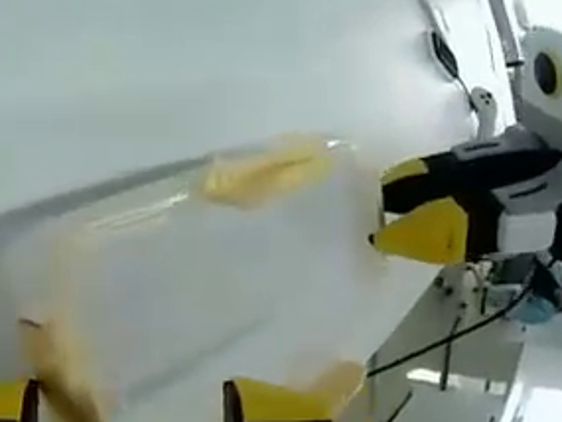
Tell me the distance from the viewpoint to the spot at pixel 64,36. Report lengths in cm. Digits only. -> 15.7
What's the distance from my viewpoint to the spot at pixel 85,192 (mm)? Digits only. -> 168
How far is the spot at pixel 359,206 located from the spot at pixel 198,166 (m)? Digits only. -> 0.179
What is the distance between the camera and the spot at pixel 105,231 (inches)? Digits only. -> 6.9
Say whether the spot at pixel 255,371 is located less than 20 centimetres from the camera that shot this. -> No
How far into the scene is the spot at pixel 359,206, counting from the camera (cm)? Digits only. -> 35.6
